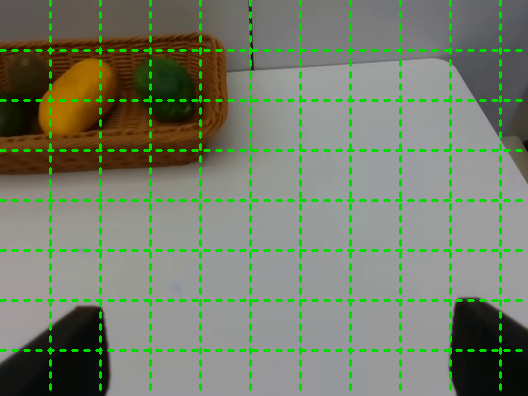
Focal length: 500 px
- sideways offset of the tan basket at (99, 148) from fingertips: left: 16.5 centimetres
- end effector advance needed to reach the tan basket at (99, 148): 38.0 centimetres
